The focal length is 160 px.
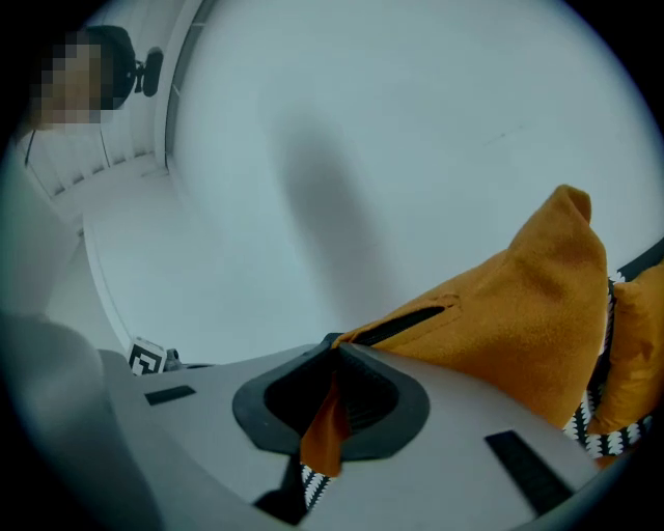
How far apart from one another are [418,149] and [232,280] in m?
1.064

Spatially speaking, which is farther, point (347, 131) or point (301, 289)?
point (301, 289)

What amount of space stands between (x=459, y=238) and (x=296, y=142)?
18.44 inches

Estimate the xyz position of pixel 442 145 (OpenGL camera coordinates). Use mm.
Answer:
(202, 221, -213)

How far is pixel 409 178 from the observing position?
0.276 metres

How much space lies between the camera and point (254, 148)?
0.442m

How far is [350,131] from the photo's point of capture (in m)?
0.286

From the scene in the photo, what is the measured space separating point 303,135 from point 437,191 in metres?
0.356

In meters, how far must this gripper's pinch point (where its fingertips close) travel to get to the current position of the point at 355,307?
0.449

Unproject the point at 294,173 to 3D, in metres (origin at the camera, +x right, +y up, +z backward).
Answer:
(-0.114, 0.266, -0.413)

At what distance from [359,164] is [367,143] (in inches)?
1.93

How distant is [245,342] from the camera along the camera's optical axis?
0.914 meters

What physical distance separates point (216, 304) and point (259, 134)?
103.6 centimetres

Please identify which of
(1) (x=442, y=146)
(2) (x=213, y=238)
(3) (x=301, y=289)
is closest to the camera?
(1) (x=442, y=146)

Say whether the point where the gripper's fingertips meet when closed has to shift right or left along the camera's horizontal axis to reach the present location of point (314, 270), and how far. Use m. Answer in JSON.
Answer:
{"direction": "left", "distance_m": 0.059}

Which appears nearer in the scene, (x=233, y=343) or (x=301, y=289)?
(x=301, y=289)

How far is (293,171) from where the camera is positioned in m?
0.412

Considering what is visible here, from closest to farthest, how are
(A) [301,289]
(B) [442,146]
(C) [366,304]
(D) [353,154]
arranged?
(B) [442,146] < (D) [353,154] < (C) [366,304] < (A) [301,289]

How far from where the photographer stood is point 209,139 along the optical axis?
1.831ft

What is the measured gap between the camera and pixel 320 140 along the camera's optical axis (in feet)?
1.080

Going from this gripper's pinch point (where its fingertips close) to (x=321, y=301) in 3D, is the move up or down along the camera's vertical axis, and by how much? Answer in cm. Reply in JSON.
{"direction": "down", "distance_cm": 9.7}

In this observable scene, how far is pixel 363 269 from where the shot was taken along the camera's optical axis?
44.2 cm

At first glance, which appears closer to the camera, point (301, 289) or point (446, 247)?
point (446, 247)

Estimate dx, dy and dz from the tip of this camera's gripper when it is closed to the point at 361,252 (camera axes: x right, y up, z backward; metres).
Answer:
(0.084, 0.086, -0.314)

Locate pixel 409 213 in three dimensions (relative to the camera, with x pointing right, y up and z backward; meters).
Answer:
(0.164, 0.111, -0.309)

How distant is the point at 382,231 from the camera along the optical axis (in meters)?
0.362

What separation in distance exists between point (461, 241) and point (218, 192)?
106.2 cm
